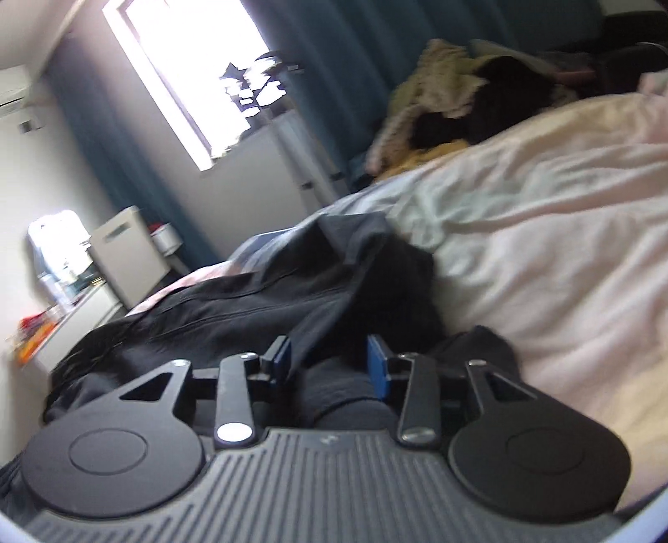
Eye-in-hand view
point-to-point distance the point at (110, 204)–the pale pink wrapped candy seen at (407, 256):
not visible
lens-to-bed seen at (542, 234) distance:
18.5 cm
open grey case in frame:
NO
